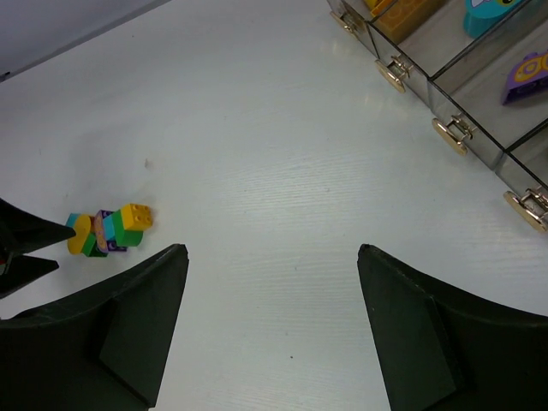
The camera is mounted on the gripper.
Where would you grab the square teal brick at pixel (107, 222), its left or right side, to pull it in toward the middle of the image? right
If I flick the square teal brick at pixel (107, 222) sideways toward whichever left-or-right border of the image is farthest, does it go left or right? right
